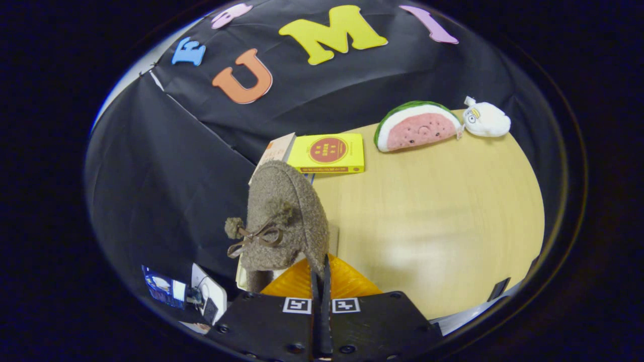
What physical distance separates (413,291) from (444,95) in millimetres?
899

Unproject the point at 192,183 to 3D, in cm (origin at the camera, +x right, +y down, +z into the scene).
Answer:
(-85.3, -0.3, 76.1)

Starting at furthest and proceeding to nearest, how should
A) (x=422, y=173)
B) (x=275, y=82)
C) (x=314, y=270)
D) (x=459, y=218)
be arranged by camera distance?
(x=275, y=82) > (x=422, y=173) > (x=459, y=218) > (x=314, y=270)

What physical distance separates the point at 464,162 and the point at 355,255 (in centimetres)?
46.2

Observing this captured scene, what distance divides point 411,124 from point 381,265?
1.513 feet

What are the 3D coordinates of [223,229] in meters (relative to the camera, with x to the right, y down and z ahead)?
(-0.732, 0.372, 0.928)

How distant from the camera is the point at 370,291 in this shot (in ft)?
0.248

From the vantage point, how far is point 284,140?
0.697 m

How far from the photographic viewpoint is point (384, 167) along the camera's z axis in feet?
1.679

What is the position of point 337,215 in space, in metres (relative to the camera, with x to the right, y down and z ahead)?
(0.034, 0.114, 0.497)

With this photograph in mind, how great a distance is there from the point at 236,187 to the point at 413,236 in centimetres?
111.2

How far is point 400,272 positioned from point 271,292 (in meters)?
0.357

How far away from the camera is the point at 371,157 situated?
56.2cm

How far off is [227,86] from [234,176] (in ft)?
2.316

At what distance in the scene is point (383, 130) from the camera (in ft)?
1.559

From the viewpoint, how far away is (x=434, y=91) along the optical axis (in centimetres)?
50.0

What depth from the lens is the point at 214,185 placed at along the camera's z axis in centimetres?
89.2

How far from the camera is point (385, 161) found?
52.2cm

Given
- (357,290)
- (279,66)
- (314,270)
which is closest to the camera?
(357,290)

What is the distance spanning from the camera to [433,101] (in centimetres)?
55.3

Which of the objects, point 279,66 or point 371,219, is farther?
point 279,66

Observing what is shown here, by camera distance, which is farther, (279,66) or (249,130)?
(249,130)

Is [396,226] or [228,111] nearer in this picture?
[396,226]
